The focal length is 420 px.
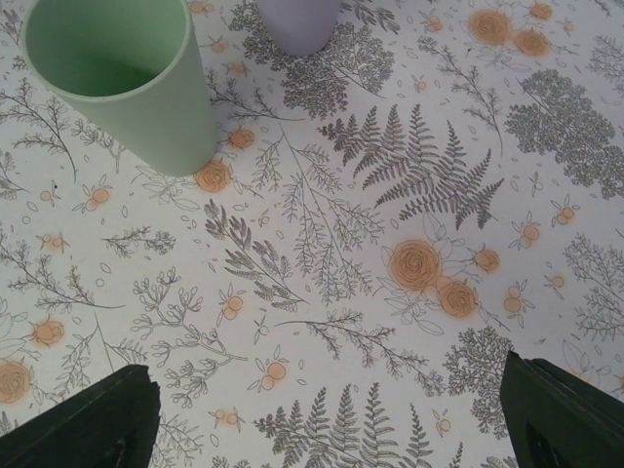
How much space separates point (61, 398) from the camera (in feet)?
0.974

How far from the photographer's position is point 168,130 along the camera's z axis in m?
0.262

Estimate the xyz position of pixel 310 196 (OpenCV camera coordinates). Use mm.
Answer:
(-1, -30, 336)

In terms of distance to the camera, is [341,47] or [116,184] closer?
[116,184]

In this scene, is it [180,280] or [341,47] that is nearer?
[180,280]

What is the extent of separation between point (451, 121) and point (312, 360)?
0.228 metres

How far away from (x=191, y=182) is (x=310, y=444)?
0.215m

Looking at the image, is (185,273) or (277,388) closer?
(277,388)

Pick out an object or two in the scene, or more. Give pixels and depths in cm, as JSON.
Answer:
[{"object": "open cloth", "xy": [540, 195], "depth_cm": 33.5}]

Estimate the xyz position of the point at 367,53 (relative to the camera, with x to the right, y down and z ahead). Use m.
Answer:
(0.049, -0.161, 0.372)

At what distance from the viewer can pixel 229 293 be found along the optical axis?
315 mm

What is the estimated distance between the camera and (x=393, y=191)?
1.104 feet

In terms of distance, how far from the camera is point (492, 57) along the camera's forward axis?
0.371 m

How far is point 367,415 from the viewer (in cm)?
29.2

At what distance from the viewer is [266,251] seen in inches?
12.76

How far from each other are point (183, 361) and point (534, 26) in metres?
0.421

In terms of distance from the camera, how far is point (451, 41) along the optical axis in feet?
1.232

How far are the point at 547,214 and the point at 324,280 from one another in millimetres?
190
